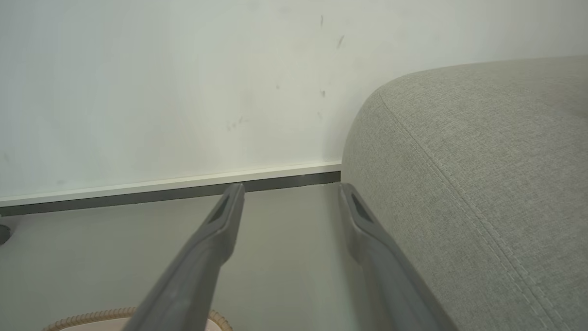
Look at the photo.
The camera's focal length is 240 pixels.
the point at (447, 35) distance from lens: 42.9 cm.
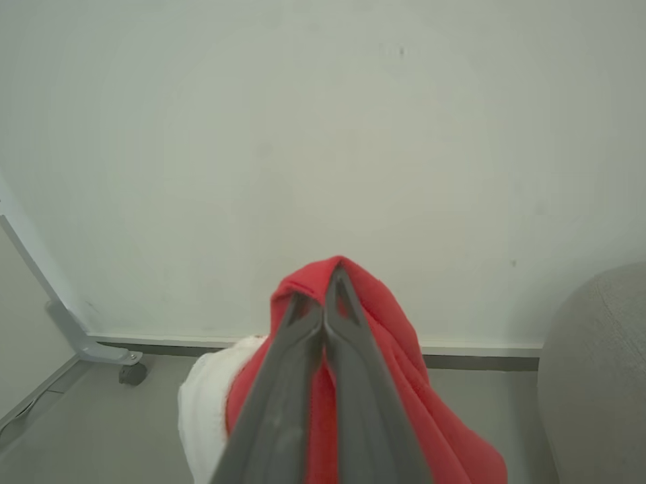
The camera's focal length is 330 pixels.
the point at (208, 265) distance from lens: 74.1 cm.
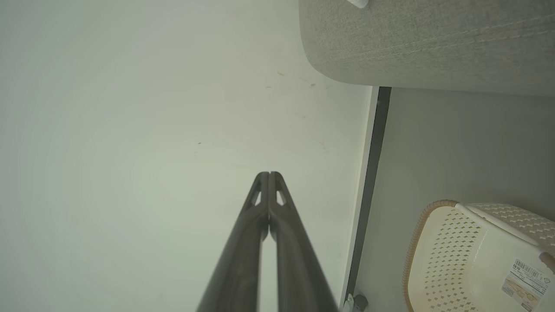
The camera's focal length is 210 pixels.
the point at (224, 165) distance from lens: 67.0 cm.
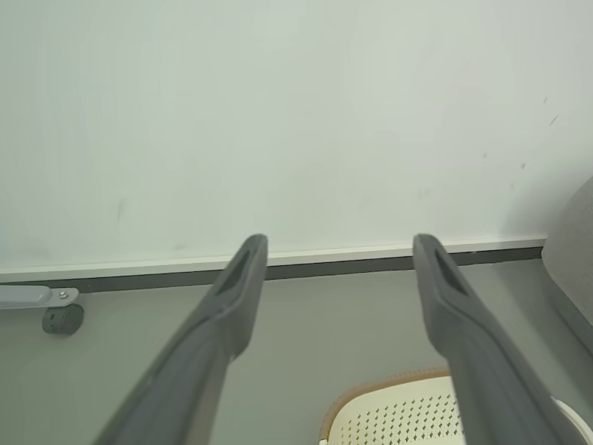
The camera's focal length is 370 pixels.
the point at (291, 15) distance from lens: 55.0 cm.
